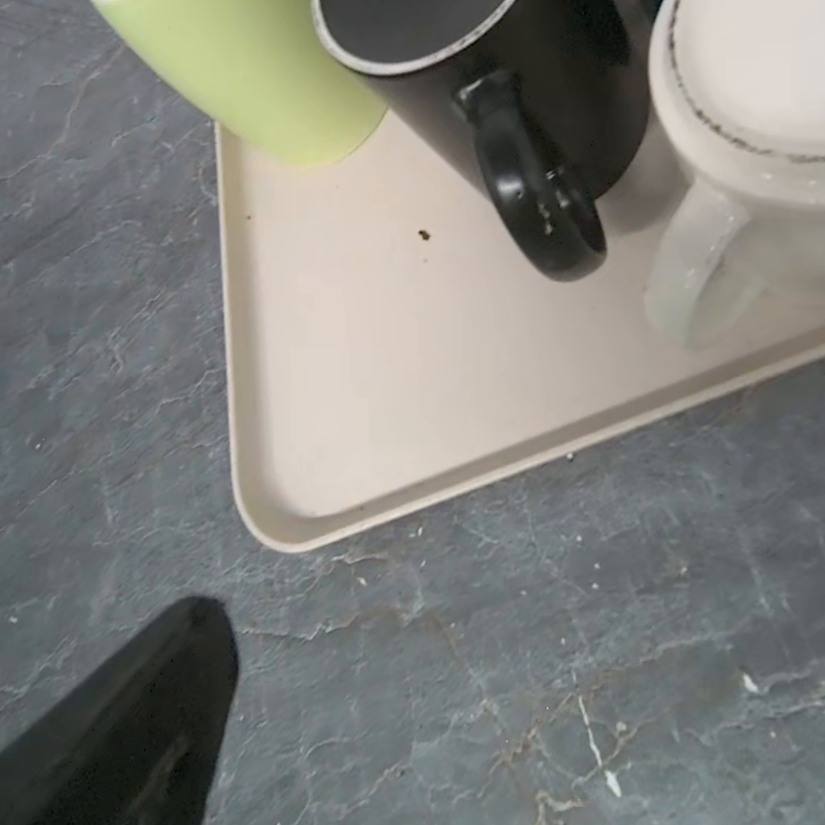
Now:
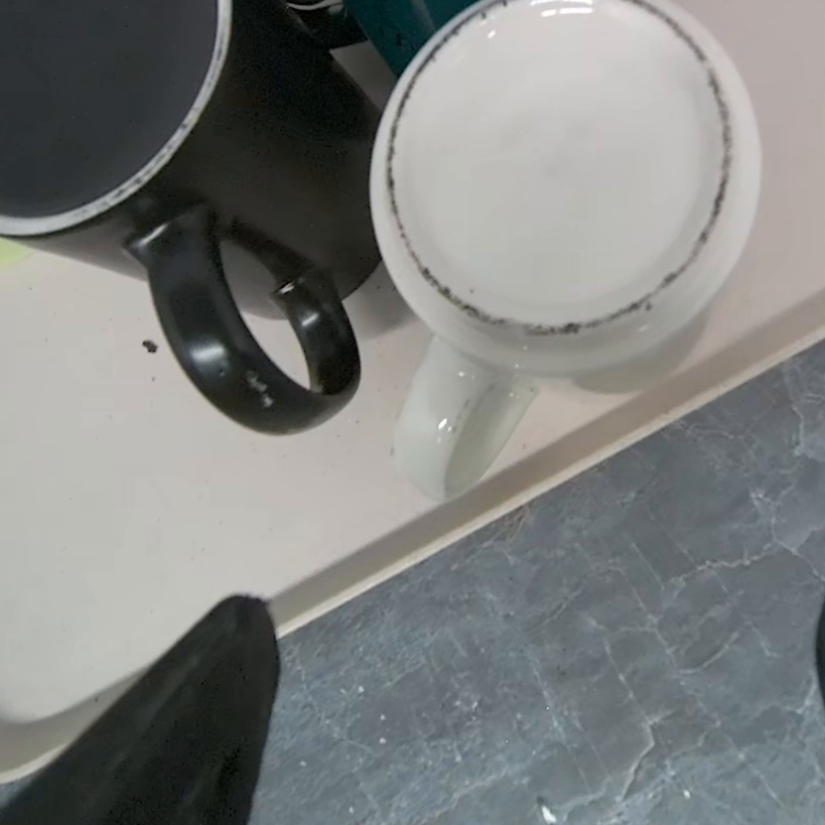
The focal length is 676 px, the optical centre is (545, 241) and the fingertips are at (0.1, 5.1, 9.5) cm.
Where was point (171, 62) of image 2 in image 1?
out of view
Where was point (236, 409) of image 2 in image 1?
[525, 234]
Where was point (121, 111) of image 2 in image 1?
out of view
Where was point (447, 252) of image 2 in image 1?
[720, 94]
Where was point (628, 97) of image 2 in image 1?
out of view
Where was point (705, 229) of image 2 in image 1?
out of view
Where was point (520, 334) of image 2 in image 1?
[784, 163]
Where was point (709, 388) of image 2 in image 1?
out of view
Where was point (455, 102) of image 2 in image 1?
out of view
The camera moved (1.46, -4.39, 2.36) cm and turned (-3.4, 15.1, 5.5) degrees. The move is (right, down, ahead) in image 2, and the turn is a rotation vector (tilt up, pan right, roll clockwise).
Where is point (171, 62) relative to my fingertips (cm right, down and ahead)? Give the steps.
Match in image 1: out of view, so can't triangulate
Depth by eye ≈ 14.0 cm
Right of the camera ≈ -7.7 cm
Down from the camera ≈ -3.4 cm
Offset = (right, down, depth) − fingertips = (-7.7, -3.4, 14.0) − (0.1, 5.1, 9.5) = (-7.8, -8.5, 4.5) cm
If I closed now, would that point be between the fingertips? no
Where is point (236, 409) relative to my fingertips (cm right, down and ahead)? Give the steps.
Match in image 1: (525, 234)
Lens distortion: small
With the camera's turn undone = (525, 234) rotated by (3.4, -15.1, -5.5) degrees = (338, 203)
Shift in y = 203 − 409 = -206 px
Pixels from centre = 203 − 241 = -38 px
Depth = (focal length × move down − pixels from centre × move ahead) ÷ shift = (676 × (-4.39) − (-38) × 2.36) ÷ (-206) = (-2967.64 − (-89.68)) ÷ (-206) = -2877.96 ÷ (-206) = 14.0 cm
Right of the camera ≈ -6.4 cm
Down from the camera ≈ 3.3 cm
Offset = (right, down, depth) − fingertips = (-6.4, 3.3, 14.0) − (0.1, 5.1, 9.5) = (-6.5, -1.8, 4.5) cm
If I closed now, would that point be between the fingertips? no
